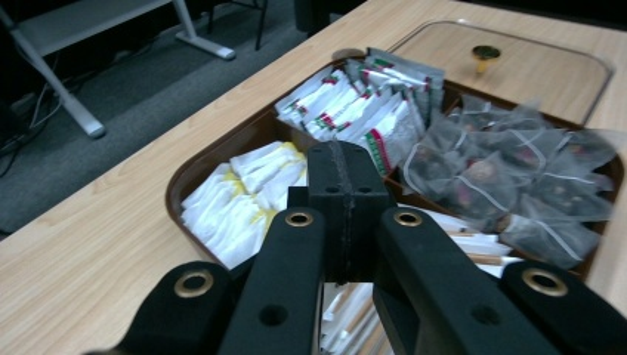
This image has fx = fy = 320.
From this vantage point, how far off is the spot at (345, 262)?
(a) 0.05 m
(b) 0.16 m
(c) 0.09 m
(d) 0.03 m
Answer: (c) 0.09 m
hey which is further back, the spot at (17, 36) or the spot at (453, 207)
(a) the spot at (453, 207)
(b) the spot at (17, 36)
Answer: (b) the spot at (17, 36)
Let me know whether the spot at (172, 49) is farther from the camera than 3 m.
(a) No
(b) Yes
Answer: (a) No
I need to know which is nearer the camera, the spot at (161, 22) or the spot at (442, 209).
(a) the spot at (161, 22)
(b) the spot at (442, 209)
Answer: (b) the spot at (442, 209)
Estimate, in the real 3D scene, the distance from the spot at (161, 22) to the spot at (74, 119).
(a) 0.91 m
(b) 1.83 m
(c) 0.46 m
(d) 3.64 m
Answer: (a) 0.91 m
